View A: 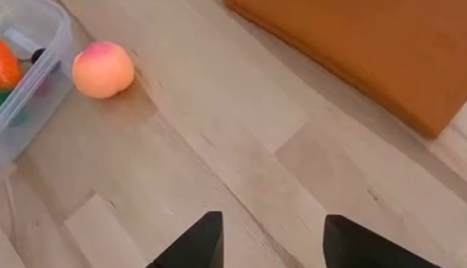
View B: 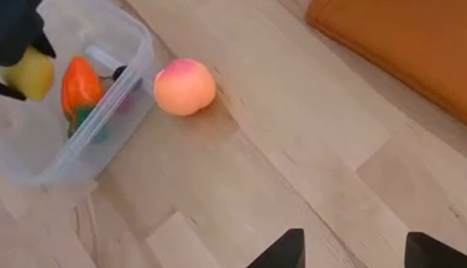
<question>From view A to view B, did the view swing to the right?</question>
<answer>No</answer>
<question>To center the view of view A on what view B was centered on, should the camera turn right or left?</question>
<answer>Left</answer>
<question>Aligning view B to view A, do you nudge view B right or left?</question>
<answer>Left</answer>
